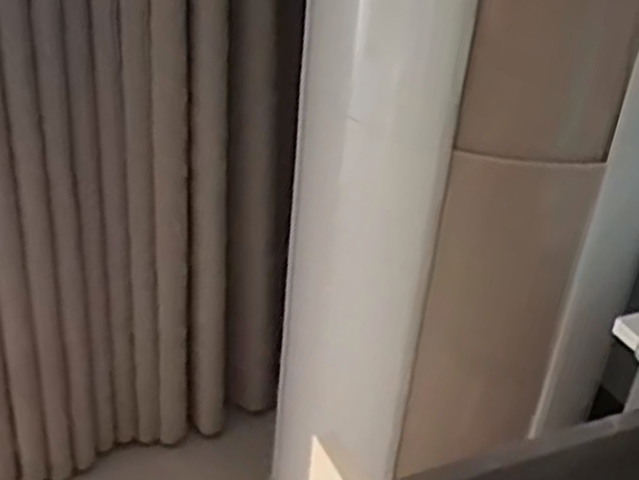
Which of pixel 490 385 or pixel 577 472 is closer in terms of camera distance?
pixel 577 472

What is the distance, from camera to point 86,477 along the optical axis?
1.119 meters

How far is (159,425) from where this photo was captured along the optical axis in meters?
1.159

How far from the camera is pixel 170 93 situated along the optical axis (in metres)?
0.976

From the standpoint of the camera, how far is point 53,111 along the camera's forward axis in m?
0.917

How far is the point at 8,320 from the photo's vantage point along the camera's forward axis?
991mm

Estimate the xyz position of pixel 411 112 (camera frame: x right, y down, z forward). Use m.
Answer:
(0.082, -0.112, 0.793)

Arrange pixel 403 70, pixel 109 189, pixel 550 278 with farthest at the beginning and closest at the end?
pixel 109 189 > pixel 550 278 > pixel 403 70

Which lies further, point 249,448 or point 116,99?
point 249,448

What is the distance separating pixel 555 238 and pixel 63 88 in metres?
0.509

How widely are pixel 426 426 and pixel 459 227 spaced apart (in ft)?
0.730

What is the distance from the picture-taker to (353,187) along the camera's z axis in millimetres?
837

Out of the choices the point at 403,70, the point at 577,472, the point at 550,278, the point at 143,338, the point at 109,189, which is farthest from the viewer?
the point at 143,338

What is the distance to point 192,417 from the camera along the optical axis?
1.174 meters

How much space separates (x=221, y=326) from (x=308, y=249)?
0.279 meters

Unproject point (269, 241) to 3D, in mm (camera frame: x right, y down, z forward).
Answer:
(-62, 3, 1121)

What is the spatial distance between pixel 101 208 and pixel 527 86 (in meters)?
0.499

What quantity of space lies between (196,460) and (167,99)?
0.474 m

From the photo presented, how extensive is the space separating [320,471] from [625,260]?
405 millimetres

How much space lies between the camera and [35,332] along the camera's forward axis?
1.018 m

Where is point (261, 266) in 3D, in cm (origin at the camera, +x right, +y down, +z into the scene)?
(-7.3, 3.4, 113.1)

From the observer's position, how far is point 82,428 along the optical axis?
1103 mm

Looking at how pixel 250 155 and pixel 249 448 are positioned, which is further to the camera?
pixel 249 448
